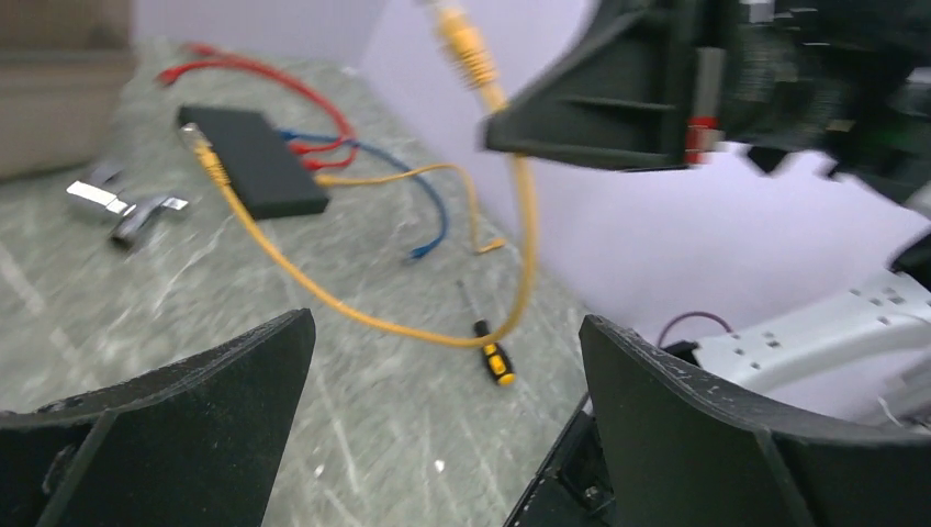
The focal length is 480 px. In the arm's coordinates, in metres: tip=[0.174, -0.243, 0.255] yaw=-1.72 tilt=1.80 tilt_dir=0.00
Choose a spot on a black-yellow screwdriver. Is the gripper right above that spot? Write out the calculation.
Black-yellow screwdriver: pixel (495, 359)
Spot straight below the gripper: below the picture
Gap right in the picture ~ 0.178 m
Gap up in the picture ~ 0.248 m
Picture right, in the arm's axes = (cos(yaw), sin(yaw)) = (cos(-1.72), sin(-1.72)) = (-0.149, -0.989)
Picture up, in the arm's axes = (-sin(yaw), cos(yaw)) = (0.989, -0.149)
Move = gap right * picture right + gap up * picture up = 0.178 * (-0.149, -0.989) + 0.248 * (0.989, -0.149) = (0.219, -0.213) m
Goal = tip + move = (0.174, -0.243) + (0.219, -0.213) = (0.393, -0.456) m
Distance to move = sqrt(0.219**2 + (-0.213)**2) = 0.305 m
Lined up (within 0.02 m)? 0.305 >= 0.02, so no
